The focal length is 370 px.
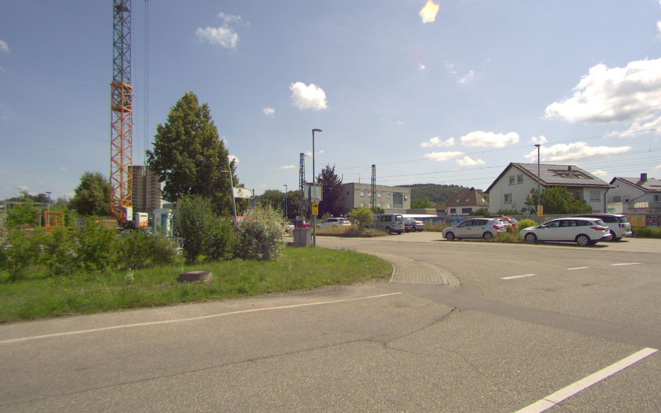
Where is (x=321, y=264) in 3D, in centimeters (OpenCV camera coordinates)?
(-31, 189, 1257)

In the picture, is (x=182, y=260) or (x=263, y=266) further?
(x=182, y=260)

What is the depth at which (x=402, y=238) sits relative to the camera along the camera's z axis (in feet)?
85.8

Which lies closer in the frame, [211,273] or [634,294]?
[634,294]

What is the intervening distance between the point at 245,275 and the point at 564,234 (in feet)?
62.8

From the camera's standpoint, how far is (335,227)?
116ft

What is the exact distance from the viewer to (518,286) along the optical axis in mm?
8663

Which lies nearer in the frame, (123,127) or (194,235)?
(194,235)

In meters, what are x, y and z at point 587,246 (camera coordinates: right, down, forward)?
(12.98, 1.95, 18.60)

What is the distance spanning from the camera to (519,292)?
7.94 metres

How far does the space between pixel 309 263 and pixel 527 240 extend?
15.4m

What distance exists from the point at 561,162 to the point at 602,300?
6432 cm

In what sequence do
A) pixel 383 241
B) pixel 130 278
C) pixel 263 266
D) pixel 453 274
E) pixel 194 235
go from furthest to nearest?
pixel 383 241
pixel 194 235
pixel 263 266
pixel 453 274
pixel 130 278

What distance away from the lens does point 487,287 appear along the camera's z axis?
869cm

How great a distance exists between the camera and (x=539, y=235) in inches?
855

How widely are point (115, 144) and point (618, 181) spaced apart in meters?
76.5

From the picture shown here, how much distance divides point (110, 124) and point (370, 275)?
3509 centimetres

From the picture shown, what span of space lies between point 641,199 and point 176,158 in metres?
71.0

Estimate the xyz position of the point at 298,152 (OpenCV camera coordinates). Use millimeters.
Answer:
(-4673, -7602, 54832)

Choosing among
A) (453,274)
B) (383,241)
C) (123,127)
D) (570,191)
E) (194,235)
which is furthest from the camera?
(570,191)

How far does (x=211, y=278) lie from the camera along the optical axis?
886 centimetres

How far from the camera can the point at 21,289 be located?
26.8ft

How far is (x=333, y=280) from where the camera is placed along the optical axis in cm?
977
